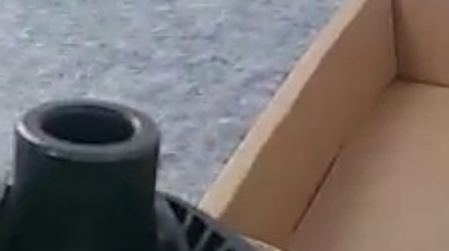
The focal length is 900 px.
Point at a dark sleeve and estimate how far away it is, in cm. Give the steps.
Position in the image: (86, 166)
Edge pixels: (1, 248), (157, 250)
Size in the image = sqrt((157 - 1)^2 + (250 - 248)^2) = 156 px
True size ≈ 2.0 cm
Depth = focal length * true size / size in the image = 900 * 2.0 / 156 = 11.5 cm
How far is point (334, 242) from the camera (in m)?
0.248
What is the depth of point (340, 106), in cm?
27.8
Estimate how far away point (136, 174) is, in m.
0.110
